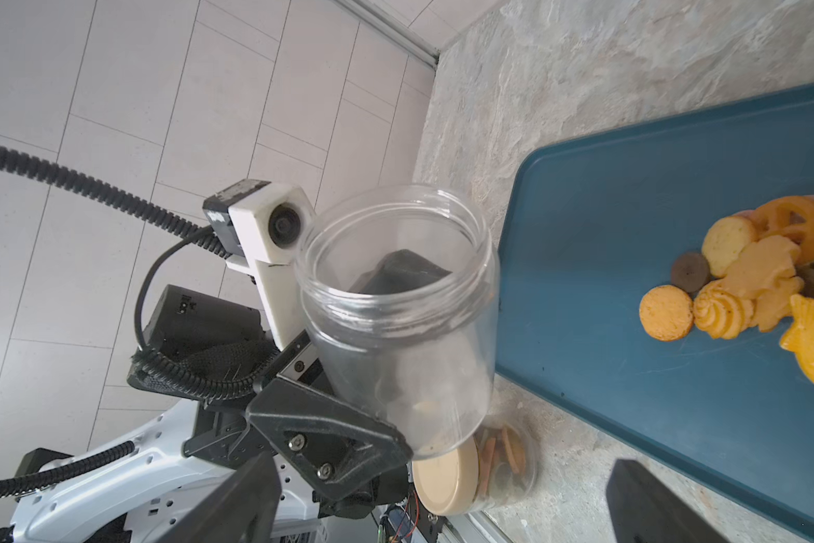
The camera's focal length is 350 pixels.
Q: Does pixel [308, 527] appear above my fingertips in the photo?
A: no
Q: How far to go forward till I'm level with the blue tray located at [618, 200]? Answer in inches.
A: 11.2 in
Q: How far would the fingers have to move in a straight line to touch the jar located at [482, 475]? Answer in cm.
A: 27.0 cm
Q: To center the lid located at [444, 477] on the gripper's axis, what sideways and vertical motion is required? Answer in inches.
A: right by 0.1 in, down by 8.6 in
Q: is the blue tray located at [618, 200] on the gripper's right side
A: yes
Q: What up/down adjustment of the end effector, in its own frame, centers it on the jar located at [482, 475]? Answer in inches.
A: down by 8.6 in
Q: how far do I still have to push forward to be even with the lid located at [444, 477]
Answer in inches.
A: 6.0 in
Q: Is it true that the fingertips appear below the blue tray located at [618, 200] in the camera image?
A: yes
